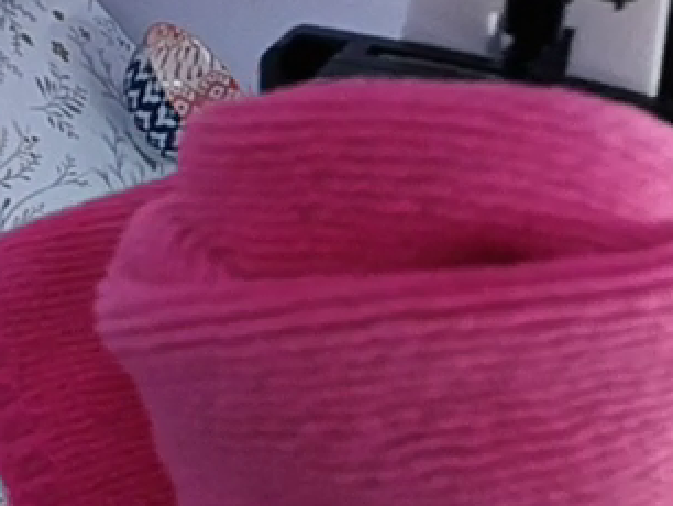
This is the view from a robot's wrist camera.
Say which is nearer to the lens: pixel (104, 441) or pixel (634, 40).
pixel (104, 441)
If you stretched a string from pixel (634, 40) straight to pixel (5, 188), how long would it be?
approximately 32.7 cm
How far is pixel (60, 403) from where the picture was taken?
approximately 6.6 cm
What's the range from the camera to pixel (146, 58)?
approximately 46.2 cm
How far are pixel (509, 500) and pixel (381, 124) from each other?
approximately 2.7 cm
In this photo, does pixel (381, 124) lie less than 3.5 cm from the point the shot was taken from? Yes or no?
no
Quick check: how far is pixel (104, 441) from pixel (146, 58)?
approximately 43.2 cm
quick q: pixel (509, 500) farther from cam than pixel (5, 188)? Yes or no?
no
